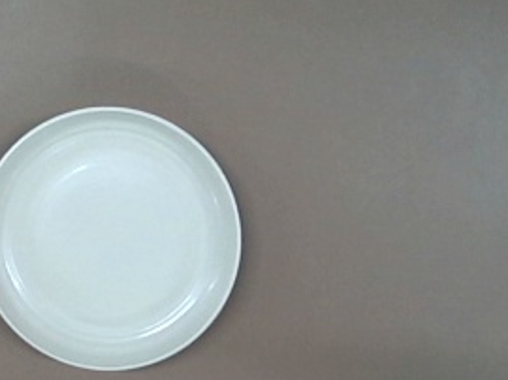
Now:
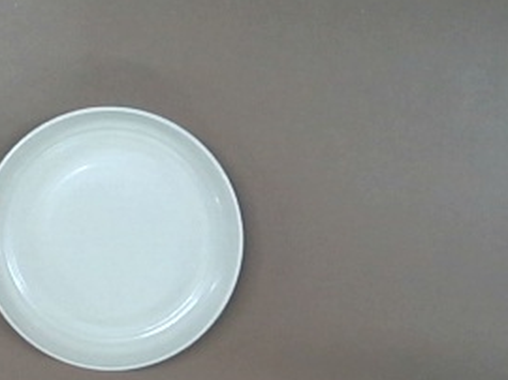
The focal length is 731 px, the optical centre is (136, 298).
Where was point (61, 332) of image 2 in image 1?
[59, 332]
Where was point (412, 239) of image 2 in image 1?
[411, 239]
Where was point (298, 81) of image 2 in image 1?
[295, 81]
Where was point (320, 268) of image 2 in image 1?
[319, 267]
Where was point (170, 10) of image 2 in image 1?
[167, 10]
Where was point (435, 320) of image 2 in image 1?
[434, 320]
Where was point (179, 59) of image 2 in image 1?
[177, 59]
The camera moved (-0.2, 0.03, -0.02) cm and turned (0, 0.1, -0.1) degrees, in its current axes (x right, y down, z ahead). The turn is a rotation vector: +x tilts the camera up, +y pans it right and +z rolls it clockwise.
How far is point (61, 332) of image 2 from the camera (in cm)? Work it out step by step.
Match in image 1: (59, 332)
Lens distortion: small
Without the rotation = (59, 332) rotated by (0, -0.1, 0.1) degrees = (58, 332)
Disparity in x = 58 - 61 = -3 px, too small to triangulate
Estimated depth ≈ 57.5 cm
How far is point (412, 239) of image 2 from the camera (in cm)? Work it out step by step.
Match in image 1: (411, 239)
Lens distortion: small
Without the rotation = (411, 239) rotated by (0, -0.1, 0.1) degrees = (410, 240)
Disparity in x = 410 - 412 = -2 px, too small to triangulate
Estimated depth ≈ 56.7 cm
